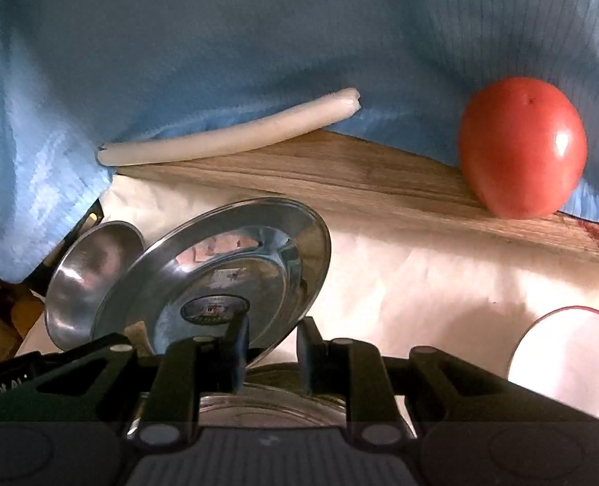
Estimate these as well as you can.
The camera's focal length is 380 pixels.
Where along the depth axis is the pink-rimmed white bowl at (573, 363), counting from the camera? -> It's 18.8 cm away.
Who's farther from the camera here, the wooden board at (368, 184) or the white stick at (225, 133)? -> The white stick, by depth.
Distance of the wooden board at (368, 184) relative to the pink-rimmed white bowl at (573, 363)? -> My estimate is 18.0 cm.
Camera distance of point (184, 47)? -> About 23.0 cm from the camera.
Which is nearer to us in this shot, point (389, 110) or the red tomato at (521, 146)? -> It's the red tomato at (521, 146).
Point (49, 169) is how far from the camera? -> Somewhere near 28.8 cm.
